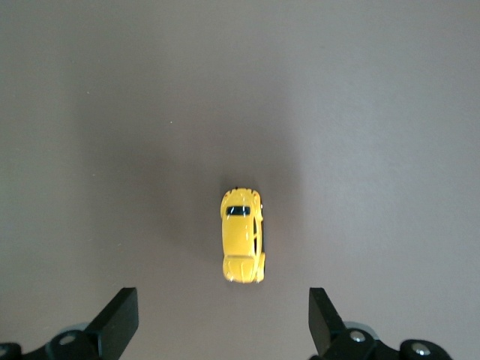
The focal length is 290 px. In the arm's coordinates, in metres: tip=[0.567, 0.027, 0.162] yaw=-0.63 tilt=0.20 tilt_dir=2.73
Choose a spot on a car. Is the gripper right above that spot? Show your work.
Car: pixel (243, 244)
Where the gripper would land: (261, 220)
Gap right in the picture ~ -0.017 m
Gap up in the picture ~ -0.020 m
Picture right, in the arm's axes = (cos(yaw), sin(yaw)) = (cos(-0.63), sin(-0.63)) = (0.808, -0.589)
Picture up, in the arm's axes = (-sin(yaw), cos(yaw)) = (0.589, 0.808)
Move = gap right * picture right + gap up * picture up = -0.017 * (0.808, -0.589) + (-0.020) * (0.589, 0.808) = (-0.026, -0.006) m
Target = tip + move = (0.567, 0.027) + (-0.026, -0.006) = (0.541, 0.021) m
Distance to move = sqrt((-0.026)**2 + (-0.006)**2) = 0.027 m
Lined up (within 0.02 m)? 0.027 >= 0.02, so no
